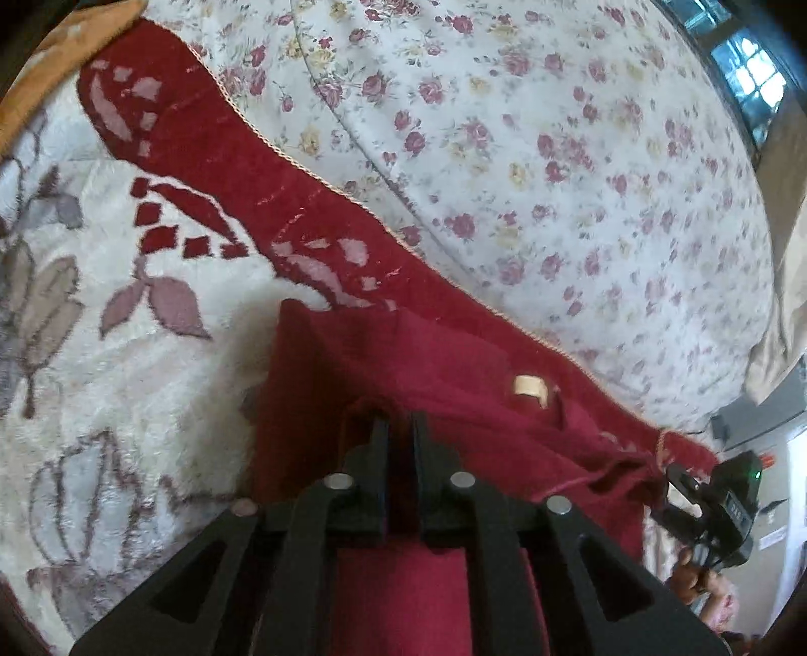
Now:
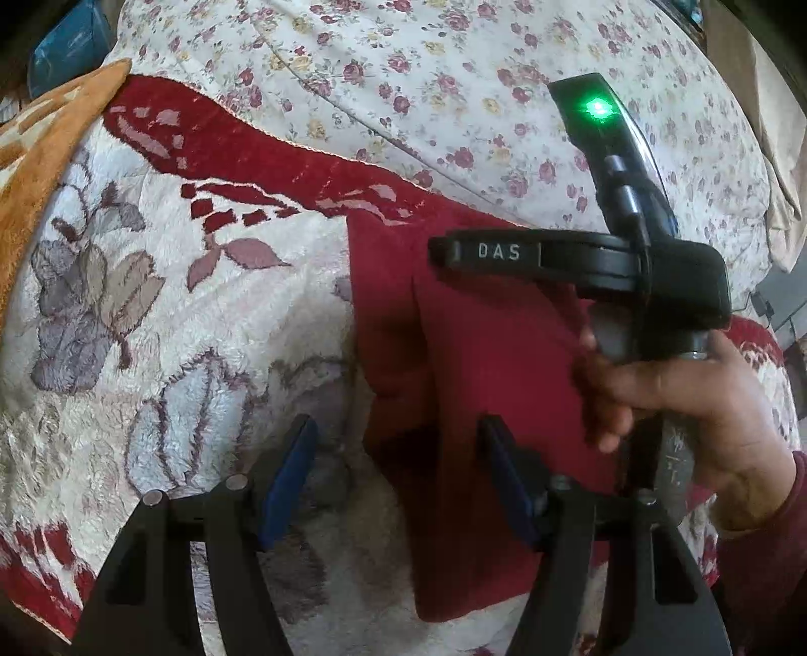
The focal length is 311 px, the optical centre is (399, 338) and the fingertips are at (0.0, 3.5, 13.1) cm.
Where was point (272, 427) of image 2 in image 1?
[155, 546]
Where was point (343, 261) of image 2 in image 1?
[264, 362]
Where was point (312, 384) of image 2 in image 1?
[198, 523]
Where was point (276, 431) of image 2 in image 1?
[159, 552]
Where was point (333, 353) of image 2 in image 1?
[225, 492]
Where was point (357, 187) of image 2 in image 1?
[325, 237]
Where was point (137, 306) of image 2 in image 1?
[50, 336]
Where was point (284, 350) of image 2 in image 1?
[175, 469]
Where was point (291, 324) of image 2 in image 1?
[188, 430]
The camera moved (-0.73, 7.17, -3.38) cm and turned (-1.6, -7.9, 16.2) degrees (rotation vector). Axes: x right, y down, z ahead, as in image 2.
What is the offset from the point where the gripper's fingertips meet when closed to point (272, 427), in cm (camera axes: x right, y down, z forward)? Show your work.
Same point in image 1: (155, 546)
Lens distortion: too large to triangulate
Depth ≈ 12.6 cm
Right of the camera ≈ -5.7 cm
Down from the camera ≈ 4.0 cm
Offset = (right, down, depth) - fingertips = (-5.7, 4.0, 12.6) - (0.0, 3.5, 13.1) = (-5.7, 0.5, -0.5) cm
Between the fingers? no
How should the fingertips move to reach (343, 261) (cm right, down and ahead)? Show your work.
Same point in image 1: (264, 362)
Lens distortion: small
Corrected for the turn = (264, 362) rotated by (1.6, 7.9, -16.2) degrees = (322, 382)
Disparity in y = 382 - 261 = 121 px
Pixels from centre = 382 - 338 = 44 px
Depth = (focal length * move down - pixels from centre * move ahead) / disparity = (311 * 7.17 - 44 * (-3.38)) / 121 = (2229.87 - (-148.72)) / 121 = 2378.59 / 121 = 19.7 cm
Right of the camera ≈ -3.6 cm
Down from the camera ≈ -5.1 cm
Offset = (right, down, depth) - fingertips = (-3.6, -5.1, 19.7) - (0.0, 3.5, 13.1) = (-3.6, -8.6, 6.6) cm
Between the fingers? no
